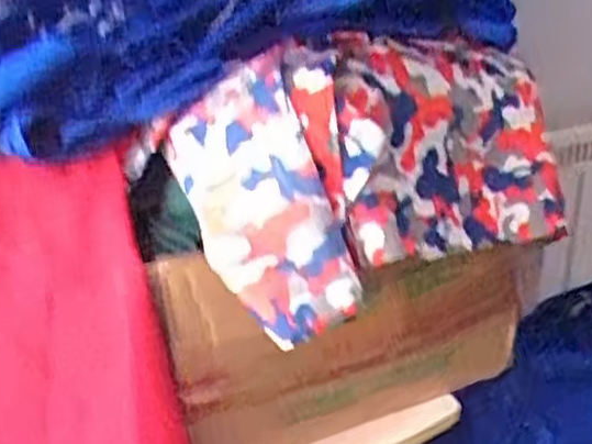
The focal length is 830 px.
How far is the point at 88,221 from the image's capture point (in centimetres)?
68.3

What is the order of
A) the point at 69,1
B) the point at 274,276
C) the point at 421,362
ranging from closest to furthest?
the point at 274,276, the point at 69,1, the point at 421,362

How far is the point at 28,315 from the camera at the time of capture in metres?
0.655

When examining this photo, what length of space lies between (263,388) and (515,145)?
329 millimetres

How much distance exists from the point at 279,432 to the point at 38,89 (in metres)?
0.382

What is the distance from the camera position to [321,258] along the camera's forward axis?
64.2cm

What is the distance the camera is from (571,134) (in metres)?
1.174

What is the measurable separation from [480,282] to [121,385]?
1.159ft

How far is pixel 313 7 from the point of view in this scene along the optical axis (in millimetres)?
755

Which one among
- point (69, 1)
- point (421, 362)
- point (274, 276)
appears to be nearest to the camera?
point (274, 276)

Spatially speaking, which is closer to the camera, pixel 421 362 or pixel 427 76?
pixel 427 76

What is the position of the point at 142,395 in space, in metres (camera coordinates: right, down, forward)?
(-0.132, 0.148, 0.718)

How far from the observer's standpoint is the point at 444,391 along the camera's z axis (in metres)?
0.885

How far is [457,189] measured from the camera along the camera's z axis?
75.4cm

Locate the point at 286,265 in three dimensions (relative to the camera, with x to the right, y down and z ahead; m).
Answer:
(-0.008, 0.033, 0.637)

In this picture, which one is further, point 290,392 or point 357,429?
point 357,429

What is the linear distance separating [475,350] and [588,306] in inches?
20.53

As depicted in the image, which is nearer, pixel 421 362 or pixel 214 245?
pixel 214 245

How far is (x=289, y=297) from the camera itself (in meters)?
0.641

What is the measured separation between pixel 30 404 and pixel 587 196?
892 millimetres

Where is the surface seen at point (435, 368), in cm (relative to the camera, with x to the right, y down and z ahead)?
(14.3, 15.0, 84.5)

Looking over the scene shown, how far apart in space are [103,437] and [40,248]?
0.560ft

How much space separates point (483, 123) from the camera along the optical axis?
763mm
